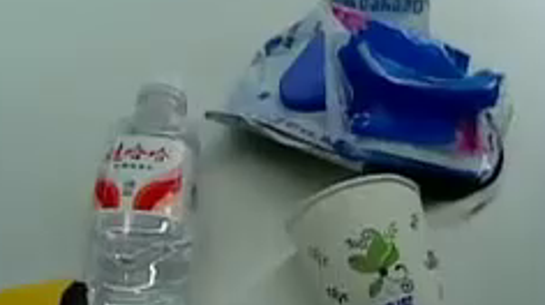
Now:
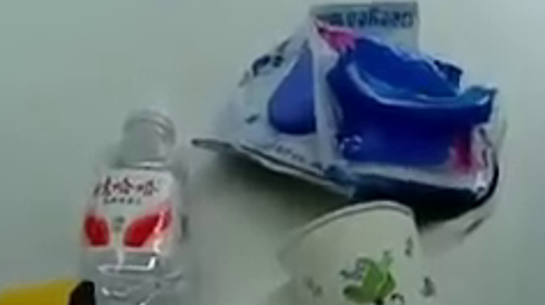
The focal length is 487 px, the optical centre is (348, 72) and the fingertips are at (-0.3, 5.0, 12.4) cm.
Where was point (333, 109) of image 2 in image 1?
[343, 87]
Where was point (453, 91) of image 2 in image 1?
[461, 74]
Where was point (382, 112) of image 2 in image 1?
[391, 91]
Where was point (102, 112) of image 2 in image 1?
[116, 85]
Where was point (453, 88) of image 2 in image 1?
[461, 72]
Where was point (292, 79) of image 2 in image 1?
[303, 59]
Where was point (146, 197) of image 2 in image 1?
[158, 163]
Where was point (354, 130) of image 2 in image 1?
[363, 107]
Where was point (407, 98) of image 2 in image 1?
[416, 78]
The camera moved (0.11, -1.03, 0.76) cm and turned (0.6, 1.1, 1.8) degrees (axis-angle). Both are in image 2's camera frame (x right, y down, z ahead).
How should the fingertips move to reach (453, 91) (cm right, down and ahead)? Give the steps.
Match in image 1: (461, 74)
Lens distortion: small
Without the rotation = (461, 74) rotated by (-0.6, -1.1, -1.8) degrees = (451, 76)
Parallax in y = 76 - 91 = -15 px
Pixels from centre = 76 - 72 = 4 px
Depth = (focal length × move down - pixels from centre × move ahead) / parallax = (487 × (-1.03) - 4 × 0.76) / (-15) = (-501.61 - 3.04) / (-15) = -504.65 / (-15) = 33.6 cm
Right of the camera = (x - centre x) × depth / focal length = (453 - 348) × 33.6 / 487 = 7.2 cm
Down from the camera = (y - centre y) × depth / focal length = (91 - 72) × 33.6 / 487 = 1.3 cm
From the fingertips = (right, down, depth) - fingertips = (7.2, 1.3, 33.6) - (-0.3, 5.0, 12.4) = (7.5, -3.7, 21.2) cm
Would the fingertips close on that exact spot? no
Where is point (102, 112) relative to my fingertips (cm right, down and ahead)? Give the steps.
Match in image 1: (116, 85)
Lens distortion: too large to triangulate
Depth by eye ≈ 32.0 cm
Right of the camera ≈ -17.8 cm
Down from the camera ≈ 2.9 cm
From the fingertips = (right, down, depth) - fingertips = (-17.8, 2.9, 32.0) - (-0.3, 5.0, 12.4) = (-17.5, -2.1, 19.6) cm
Would the fingertips close on that exact spot? no
